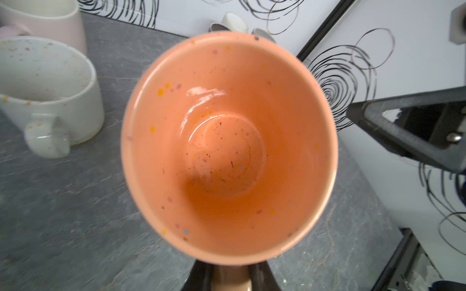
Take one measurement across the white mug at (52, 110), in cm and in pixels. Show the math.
Real size ≈ 12.9 cm
Opposite edges: (52, 40), (52, 157)
Apparent size = 157 - 40 = 117 px
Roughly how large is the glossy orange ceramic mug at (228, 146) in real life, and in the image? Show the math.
Real size ≈ 9.0 cm
Opposite edges: (201, 35), (257, 261)
Apparent size = √((257 - 201)² + (261 - 35)²) = 233 px
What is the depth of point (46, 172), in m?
0.208
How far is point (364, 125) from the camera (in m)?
0.184
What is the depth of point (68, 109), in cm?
17.7
